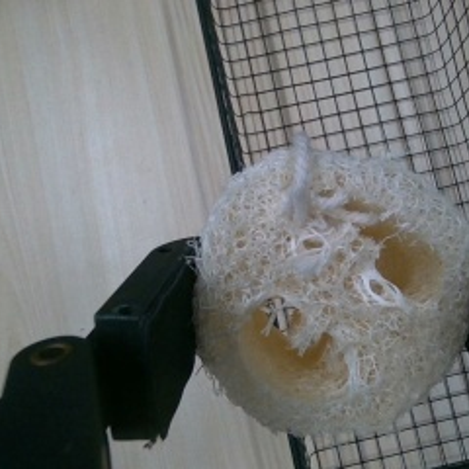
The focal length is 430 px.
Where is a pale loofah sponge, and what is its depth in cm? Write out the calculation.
Location: (339, 251)
Edge pixels: (296, 432), (366, 158)
Size in the image = sqrt((366 - 296)^2 + (432 - 158)^2) = 283 px
Real size: about 5.0 cm
Distance from the camera = focal length * real size / size in the image = 430 * 5.0 / 283 = 7.6 cm
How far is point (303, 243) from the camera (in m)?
0.073
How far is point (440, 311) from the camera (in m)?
0.075
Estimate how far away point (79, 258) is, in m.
0.277
